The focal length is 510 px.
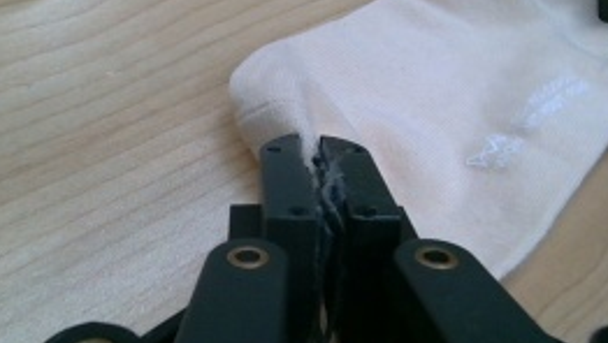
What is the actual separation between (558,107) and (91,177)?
0.426ft

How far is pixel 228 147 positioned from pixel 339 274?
53 millimetres

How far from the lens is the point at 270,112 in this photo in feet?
0.346

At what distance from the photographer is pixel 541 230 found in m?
0.129

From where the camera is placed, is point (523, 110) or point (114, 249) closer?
point (114, 249)

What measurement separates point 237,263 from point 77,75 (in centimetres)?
7.8

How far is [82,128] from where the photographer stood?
0.113 metres

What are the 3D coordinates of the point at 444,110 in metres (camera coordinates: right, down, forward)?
(0.038, -0.017, 0.140)

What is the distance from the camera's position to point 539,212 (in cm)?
12.8

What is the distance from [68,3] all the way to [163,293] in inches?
3.32

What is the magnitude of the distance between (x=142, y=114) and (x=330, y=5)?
72mm

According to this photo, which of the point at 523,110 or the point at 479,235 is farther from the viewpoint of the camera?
the point at 523,110

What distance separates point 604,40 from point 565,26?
14 mm

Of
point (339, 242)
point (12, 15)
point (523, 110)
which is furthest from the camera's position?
point (523, 110)

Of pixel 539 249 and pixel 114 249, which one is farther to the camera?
pixel 539 249

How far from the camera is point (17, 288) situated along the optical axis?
0.303 feet

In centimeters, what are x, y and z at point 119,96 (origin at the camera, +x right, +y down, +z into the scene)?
(-4.6, -1.9, 12.1)

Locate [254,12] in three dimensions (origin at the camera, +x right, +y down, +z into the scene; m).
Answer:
(-0.015, -0.047, 0.148)

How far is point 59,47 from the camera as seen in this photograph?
0.403 feet

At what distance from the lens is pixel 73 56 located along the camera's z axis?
0.123 meters

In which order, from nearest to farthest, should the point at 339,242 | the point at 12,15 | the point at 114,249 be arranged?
the point at 339,242 → the point at 114,249 → the point at 12,15

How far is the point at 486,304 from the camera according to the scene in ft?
0.207

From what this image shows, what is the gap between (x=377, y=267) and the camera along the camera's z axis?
0.079 meters
